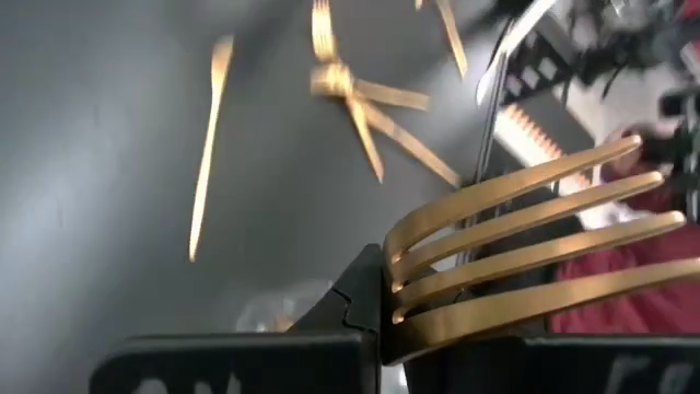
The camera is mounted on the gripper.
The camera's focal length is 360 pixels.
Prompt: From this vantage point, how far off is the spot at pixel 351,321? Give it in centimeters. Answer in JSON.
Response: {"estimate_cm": 6}

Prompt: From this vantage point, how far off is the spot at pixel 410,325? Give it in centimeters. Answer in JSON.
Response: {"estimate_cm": 7}

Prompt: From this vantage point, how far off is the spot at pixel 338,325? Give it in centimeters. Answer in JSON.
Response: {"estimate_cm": 6}

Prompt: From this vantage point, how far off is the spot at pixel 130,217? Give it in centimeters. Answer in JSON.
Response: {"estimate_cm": 29}

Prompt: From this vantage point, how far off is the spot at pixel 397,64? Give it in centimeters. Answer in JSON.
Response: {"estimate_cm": 49}

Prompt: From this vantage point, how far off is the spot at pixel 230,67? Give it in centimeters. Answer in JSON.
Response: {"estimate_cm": 36}

